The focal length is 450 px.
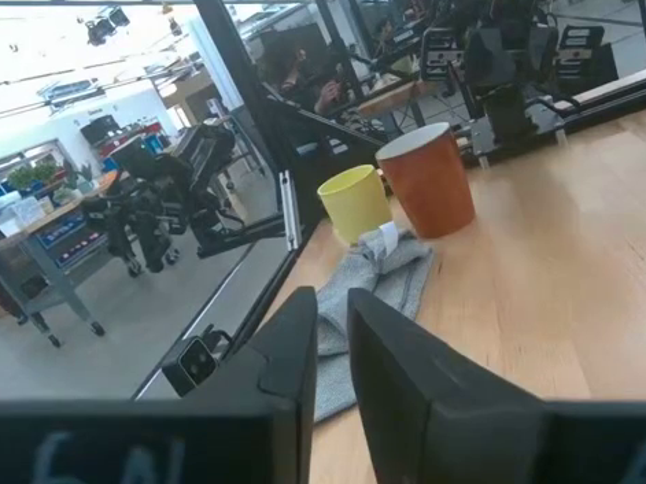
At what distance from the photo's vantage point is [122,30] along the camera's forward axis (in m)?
4.849

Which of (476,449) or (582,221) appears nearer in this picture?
(476,449)

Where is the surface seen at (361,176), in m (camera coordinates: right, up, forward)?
(0.055, 0.096, 0.654)

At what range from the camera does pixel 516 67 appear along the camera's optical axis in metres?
0.484

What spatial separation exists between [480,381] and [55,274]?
380.3 cm

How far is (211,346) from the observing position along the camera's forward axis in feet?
1.702

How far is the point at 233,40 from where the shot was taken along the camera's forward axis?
2.365 ft

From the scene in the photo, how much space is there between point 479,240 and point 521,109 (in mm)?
275

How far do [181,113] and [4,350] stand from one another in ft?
9.529

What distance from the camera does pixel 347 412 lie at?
35.7 centimetres

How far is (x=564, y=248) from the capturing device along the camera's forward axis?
42.0cm

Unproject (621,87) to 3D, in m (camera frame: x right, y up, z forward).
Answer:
(0.445, 0.231, 0.687)

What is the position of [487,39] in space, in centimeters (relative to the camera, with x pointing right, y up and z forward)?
(17.3, 21.5, 47.8)

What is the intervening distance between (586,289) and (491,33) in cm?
28.2

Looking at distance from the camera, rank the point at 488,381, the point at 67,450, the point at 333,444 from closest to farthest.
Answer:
the point at 67,450, the point at 488,381, the point at 333,444

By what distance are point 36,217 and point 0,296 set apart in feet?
3.325

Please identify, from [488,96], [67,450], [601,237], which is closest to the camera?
[67,450]

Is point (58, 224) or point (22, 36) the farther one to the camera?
point (22, 36)

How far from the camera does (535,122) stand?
0.672 metres

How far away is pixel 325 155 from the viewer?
2.599 ft

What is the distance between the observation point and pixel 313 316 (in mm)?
92

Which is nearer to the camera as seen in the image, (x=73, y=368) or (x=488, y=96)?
(x=488, y=96)

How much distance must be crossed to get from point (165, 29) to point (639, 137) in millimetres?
5511
